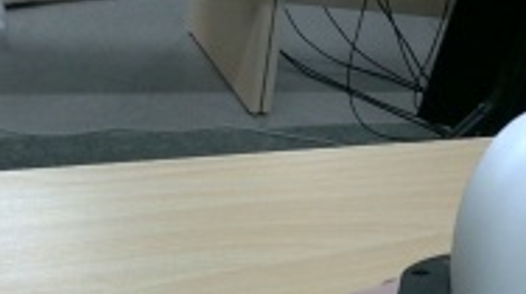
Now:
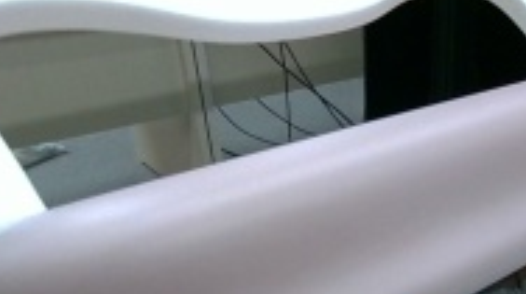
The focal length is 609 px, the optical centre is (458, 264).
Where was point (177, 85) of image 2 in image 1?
out of view
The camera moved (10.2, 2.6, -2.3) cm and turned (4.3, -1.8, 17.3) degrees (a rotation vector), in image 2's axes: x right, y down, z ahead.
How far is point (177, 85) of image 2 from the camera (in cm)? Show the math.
Same point in image 1: out of view, so can't triangulate
Estimated depth: about 151.4 cm
